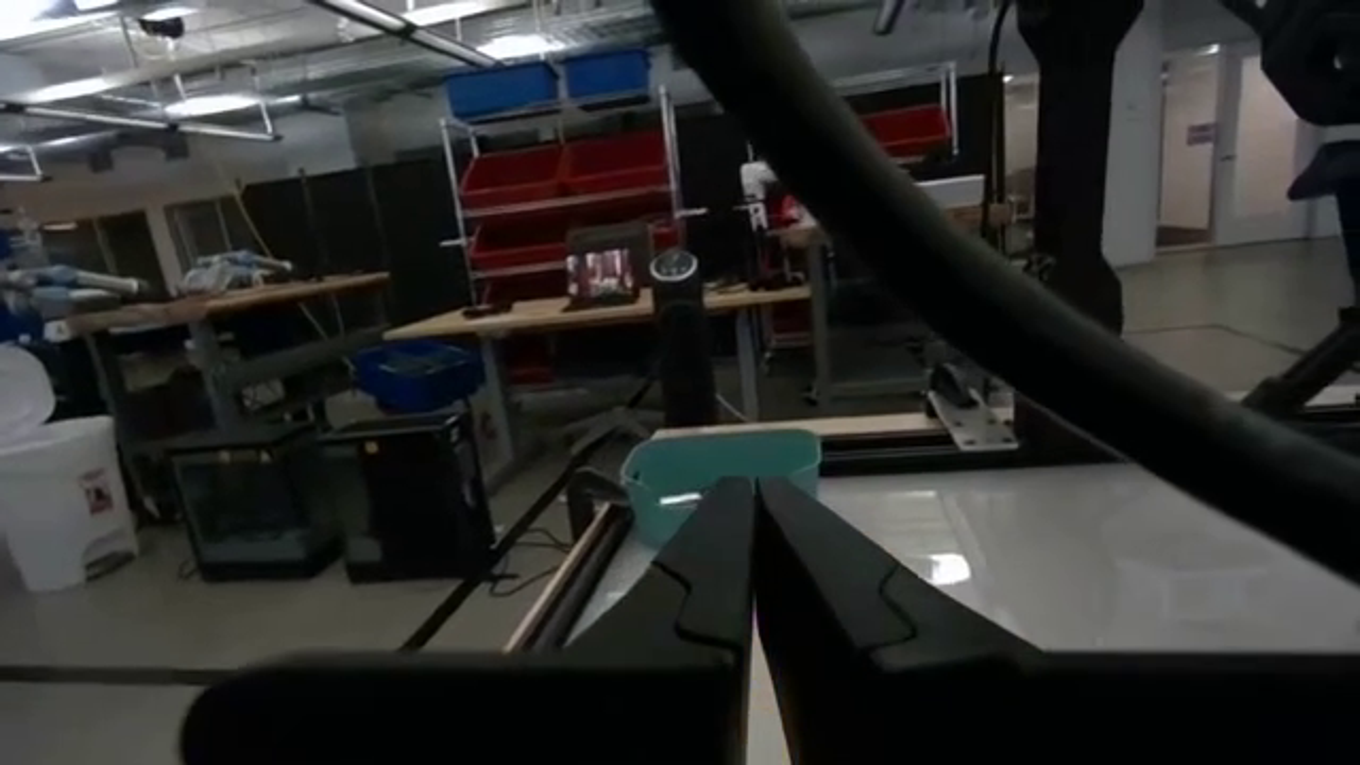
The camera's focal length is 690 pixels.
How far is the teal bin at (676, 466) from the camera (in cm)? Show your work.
Physical size ≈ 16.5 cm
Opposite edges: (631, 501), (819, 440)
Size in pixels = √((819 - 631)² + (501 - 440)²) = 198 px
Depth = focal length × physical size / size in pixels = 690 × 16.5 / 198 = 57.5 cm
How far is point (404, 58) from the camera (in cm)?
449.1
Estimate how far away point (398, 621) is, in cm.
211.8
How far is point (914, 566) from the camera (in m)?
0.459
